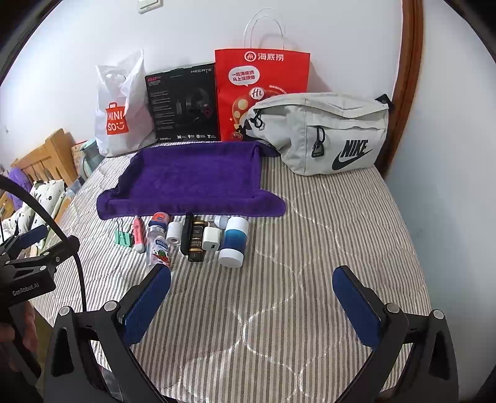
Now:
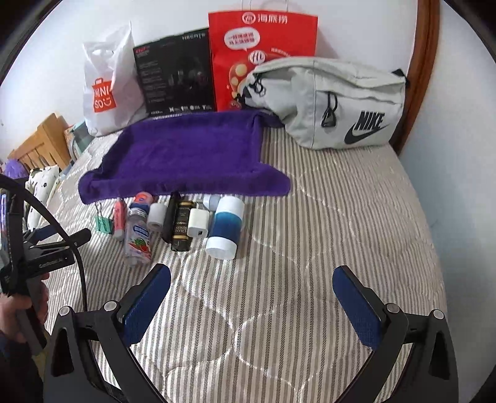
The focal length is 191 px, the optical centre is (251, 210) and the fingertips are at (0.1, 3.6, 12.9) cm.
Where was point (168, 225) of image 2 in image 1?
[185, 240]
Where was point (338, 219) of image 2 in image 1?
[326, 234]
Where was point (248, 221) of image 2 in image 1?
[251, 237]
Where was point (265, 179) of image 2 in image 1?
[265, 203]
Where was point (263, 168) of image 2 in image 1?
[263, 194]
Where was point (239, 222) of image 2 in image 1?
[244, 237]
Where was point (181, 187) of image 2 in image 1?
[194, 208]
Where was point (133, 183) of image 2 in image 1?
[149, 203]
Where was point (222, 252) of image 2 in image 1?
[232, 261]
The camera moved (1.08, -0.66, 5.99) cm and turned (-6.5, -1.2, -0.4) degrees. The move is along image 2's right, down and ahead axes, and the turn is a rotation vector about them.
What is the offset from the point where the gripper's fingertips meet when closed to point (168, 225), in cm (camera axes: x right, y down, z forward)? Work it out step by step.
Match in image 1: (185, 240)
Lens distortion: too large to triangulate
Estimated depth ≈ 24.0 cm
Right of the camera ≈ -11.3 cm
Down from the camera ≈ 2.0 cm
Offset = (right, down, depth) - fingertips = (-11.3, 2.0, 24.0) - (0.1, 3.6, 12.9) = (-11.4, -1.6, 11.1) cm
Between the fingers? no
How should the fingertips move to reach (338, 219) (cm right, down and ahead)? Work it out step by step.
Match in image 1: (326, 234)
Lens distortion: small
Corrected for the turn = (326, 234) rotated by (6.5, 1.2, 0.4) degrees = (330, 213)
Shift in x = 330 - 338 = -8 px, too small to triangulate
Estimated depth ≈ 26.2 cm
Right of the camera ≈ 12.8 cm
Down from the camera ≈ 1.3 cm
Offset = (right, down, depth) - fingertips = (12.8, 1.3, 26.2) - (0.1, 3.6, 12.9) = (12.7, -2.3, 13.3) cm
Between the fingers? no
